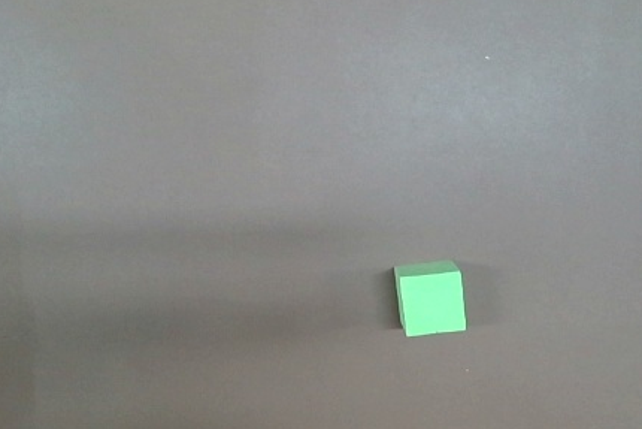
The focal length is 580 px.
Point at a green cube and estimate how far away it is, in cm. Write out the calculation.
Pixel: (427, 287)
Endpoints: (427, 264), (435, 332)
Size in the image = sqrt((435 - 427)^2 + (332 - 264)^2) = 68 px
Physical size ≈ 6.7 cm
Distance = focal length * physical size / size in the image = 580 * 6.7 / 68 = 57.1 cm
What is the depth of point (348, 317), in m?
0.62
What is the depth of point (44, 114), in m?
0.58
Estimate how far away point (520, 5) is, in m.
0.57
